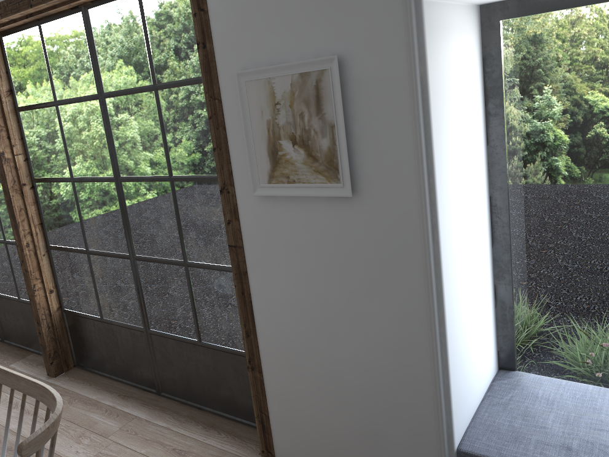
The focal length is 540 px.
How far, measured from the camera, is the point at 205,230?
2.54 meters

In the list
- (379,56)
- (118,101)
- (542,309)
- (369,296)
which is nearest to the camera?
(379,56)

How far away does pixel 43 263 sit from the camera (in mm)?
3348

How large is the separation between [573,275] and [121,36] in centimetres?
220

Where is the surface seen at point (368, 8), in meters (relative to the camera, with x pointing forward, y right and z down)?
(1.66, 0.20, -0.68)

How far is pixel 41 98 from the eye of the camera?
2.96 metres

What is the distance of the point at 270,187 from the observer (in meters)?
2.04

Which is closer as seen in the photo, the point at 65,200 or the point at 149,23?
the point at 149,23

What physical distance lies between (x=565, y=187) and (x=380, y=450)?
121cm

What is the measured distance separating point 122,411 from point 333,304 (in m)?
1.63

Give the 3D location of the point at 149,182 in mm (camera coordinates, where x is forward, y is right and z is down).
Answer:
(2658, -772, -229)

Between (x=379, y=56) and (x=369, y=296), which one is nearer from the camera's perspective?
(x=379, y=56)

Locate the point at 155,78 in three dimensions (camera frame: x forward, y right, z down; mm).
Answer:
(2434, -686, -690)

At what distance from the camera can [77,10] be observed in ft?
8.49

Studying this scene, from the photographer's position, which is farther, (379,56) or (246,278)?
(246,278)

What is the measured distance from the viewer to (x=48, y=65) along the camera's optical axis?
9.31 ft

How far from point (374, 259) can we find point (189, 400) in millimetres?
1606

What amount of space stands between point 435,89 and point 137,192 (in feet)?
5.42

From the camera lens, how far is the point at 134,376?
3213 millimetres

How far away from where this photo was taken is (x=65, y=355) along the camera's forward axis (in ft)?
11.5

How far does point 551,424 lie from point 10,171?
3045 mm

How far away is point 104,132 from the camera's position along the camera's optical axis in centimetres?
274

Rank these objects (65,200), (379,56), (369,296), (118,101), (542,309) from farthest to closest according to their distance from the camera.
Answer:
(65,200)
(118,101)
(542,309)
(369,296)
(379,56)
